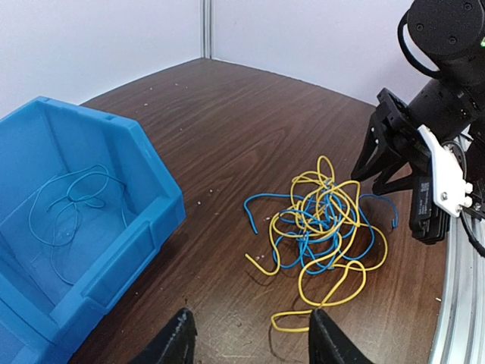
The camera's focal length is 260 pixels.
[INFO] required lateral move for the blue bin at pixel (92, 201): Left
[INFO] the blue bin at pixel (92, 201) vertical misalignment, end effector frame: Down by 3.3 cm
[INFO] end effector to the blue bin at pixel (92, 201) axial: 16.7 cm
